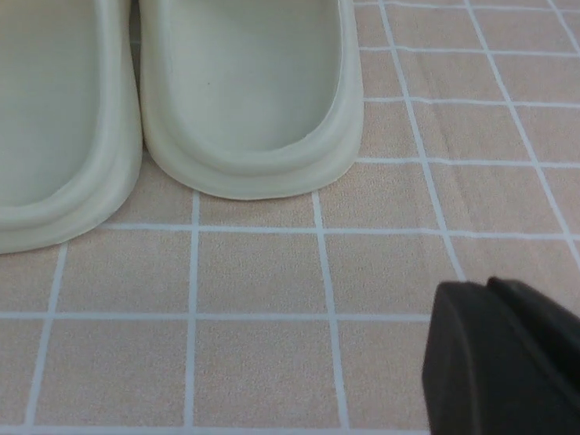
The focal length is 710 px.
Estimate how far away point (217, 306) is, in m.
0.26
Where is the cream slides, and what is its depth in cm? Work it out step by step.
Pixel: (245, 44)
Edges: (142, 39), (355, 24)
Size in the image = √((355 − 142)² + (39 − 24)²) = 214 px
Real size ≈ 9.5 cm
Depth = focal length × real size ÷ size in the image = 710 × 9.5 ÷ 214 = 31.5 cm
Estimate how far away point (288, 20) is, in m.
0.34
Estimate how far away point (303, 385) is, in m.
0.23
